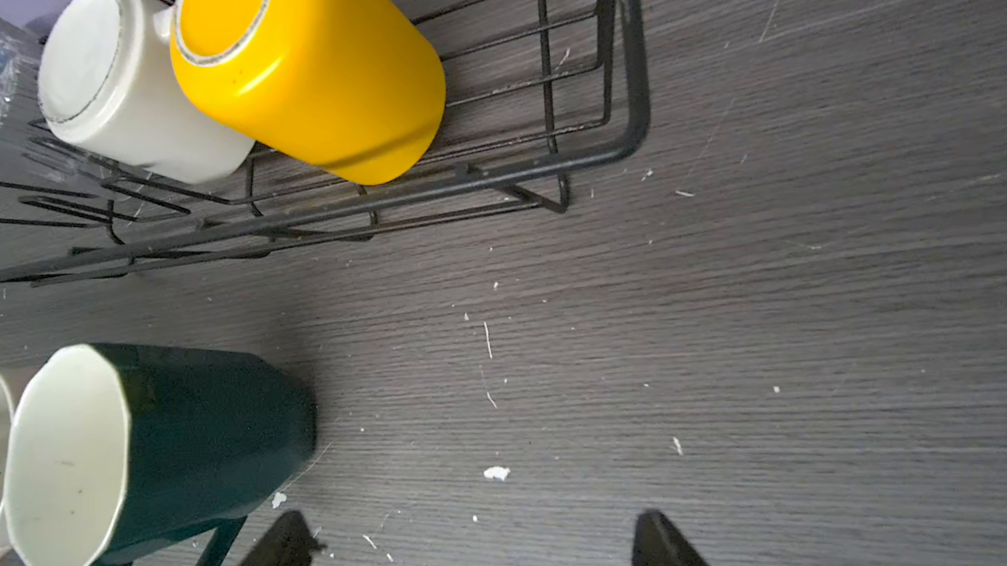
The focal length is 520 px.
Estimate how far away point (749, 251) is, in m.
0.21
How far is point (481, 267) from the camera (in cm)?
26.5
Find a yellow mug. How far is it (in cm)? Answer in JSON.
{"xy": [306, 65], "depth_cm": 18.1}
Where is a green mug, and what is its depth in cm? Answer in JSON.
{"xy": [156, 438], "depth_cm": 20.0}
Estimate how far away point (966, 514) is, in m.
0.17
